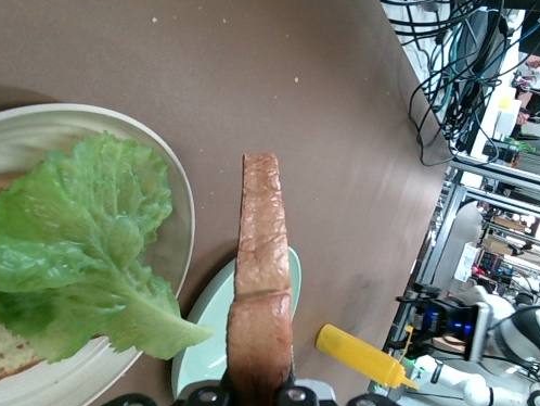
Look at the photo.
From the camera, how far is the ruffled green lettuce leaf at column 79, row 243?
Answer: about 0.219m
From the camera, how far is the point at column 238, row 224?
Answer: about 0.410m
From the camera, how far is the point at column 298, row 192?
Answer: about 0.497m
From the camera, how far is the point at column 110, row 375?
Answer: about 0.298m
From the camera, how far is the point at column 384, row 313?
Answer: about 1.176m
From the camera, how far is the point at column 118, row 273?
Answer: about 0.241m
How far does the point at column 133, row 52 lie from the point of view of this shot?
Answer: about 0.257m
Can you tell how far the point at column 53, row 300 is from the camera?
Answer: about 0.226m
